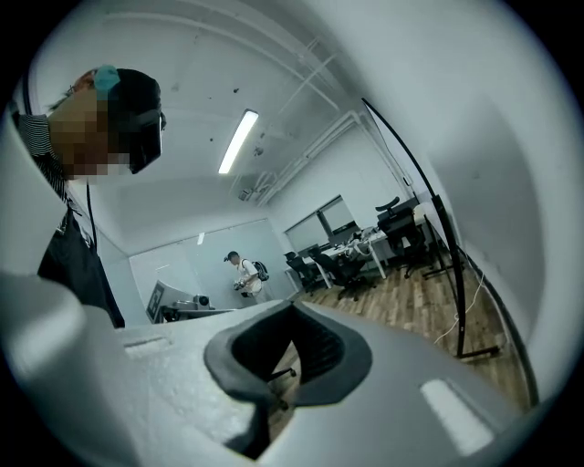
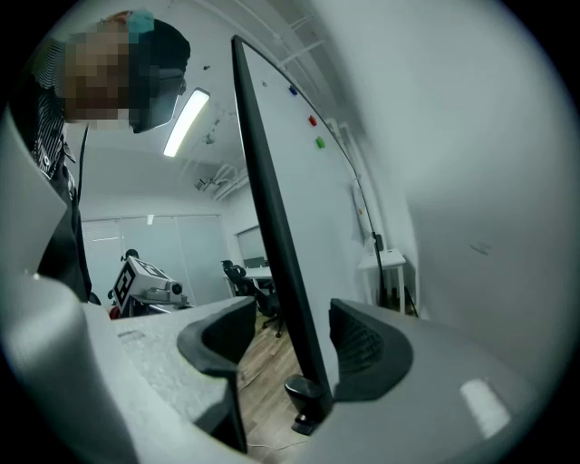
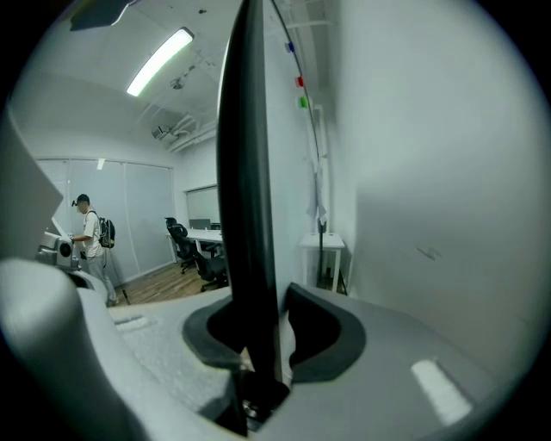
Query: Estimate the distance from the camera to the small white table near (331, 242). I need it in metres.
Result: 1.54
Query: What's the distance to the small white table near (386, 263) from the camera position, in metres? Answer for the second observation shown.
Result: 1.30
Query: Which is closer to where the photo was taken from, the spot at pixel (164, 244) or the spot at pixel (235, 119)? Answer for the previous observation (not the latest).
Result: spot at pixel (235, 119)
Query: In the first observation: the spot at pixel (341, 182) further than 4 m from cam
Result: nope
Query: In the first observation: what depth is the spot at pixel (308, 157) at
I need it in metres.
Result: 2.71
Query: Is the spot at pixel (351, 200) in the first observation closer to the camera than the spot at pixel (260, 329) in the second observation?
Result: nope
